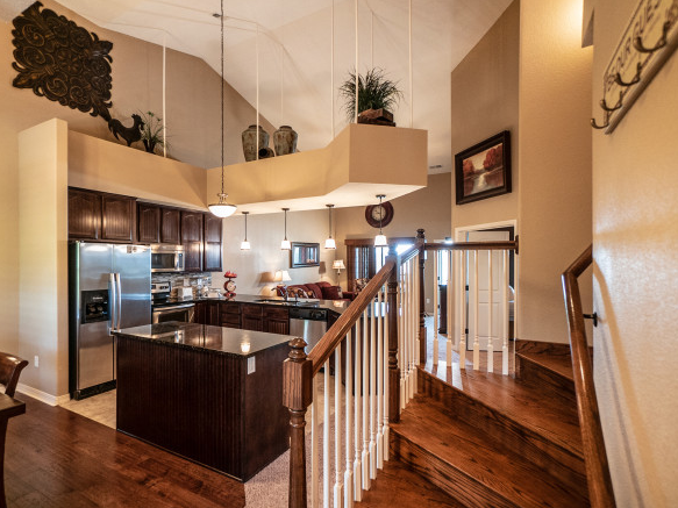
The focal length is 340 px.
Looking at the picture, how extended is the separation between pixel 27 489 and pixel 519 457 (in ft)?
10.0

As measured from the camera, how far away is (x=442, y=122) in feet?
22.3

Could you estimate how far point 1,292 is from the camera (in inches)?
142

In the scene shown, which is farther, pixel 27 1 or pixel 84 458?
pixel 27 1

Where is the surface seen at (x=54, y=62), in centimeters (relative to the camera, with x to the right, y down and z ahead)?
(-369, -247, 414)

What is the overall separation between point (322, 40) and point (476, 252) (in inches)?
166

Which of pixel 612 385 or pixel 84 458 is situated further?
pixel 84 458

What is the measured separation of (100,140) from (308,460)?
448cm

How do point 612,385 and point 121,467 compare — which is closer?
point 612,385

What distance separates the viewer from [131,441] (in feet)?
8.98

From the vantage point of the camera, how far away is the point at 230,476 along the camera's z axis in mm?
2354

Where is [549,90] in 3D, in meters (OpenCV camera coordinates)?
(1.49, -1.17, 2.62)

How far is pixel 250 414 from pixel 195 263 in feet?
12.7

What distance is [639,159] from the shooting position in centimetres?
112

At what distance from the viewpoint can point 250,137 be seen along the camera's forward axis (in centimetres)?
521

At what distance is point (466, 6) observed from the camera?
12.8 ft

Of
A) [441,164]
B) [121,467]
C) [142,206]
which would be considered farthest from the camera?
[441,164]

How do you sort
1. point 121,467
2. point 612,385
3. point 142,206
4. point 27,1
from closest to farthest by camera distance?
point 612,385 → point 121,467 → point 27,1 → point 142,206

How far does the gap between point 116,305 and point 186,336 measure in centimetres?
176

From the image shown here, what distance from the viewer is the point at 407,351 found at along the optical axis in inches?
91.4

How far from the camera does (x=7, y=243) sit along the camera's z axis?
12.0 ft

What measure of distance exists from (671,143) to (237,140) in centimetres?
718

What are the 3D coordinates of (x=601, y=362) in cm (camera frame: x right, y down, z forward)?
(109, 46, 152)
